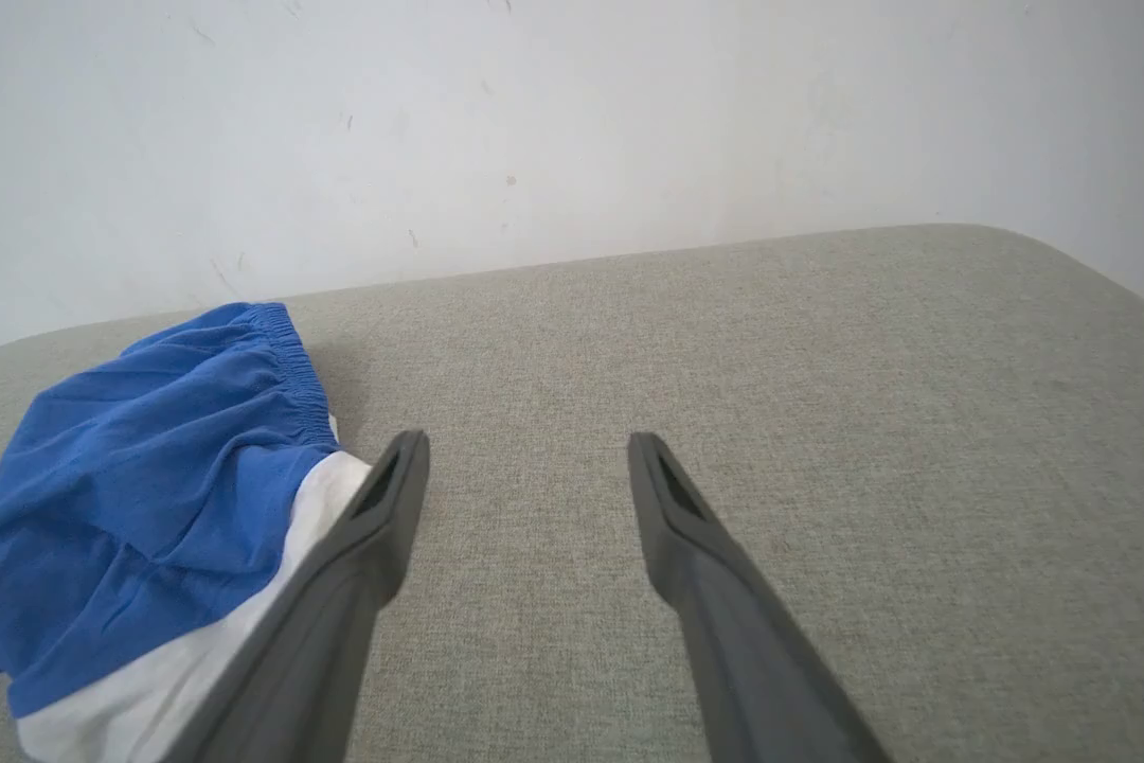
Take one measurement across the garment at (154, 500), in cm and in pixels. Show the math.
Physical span ≈ 19.1 cm
Endpoints: (8, 696), (289, 319)
Apparent span = √((289 - 8)² + (696 - 319)²) = 470 px
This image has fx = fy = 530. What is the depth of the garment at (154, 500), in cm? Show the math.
Distance = focal length × physical span / apparent span = 530 × 19.1 / 470 = 21.5 cm
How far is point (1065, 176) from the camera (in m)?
0.49
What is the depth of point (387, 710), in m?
0.18
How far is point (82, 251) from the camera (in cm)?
65.9
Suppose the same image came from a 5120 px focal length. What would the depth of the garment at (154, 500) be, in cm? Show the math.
Distance = focal length × physical span / apparent span = 5120 × 19.1 / 470 = 208.1 cm
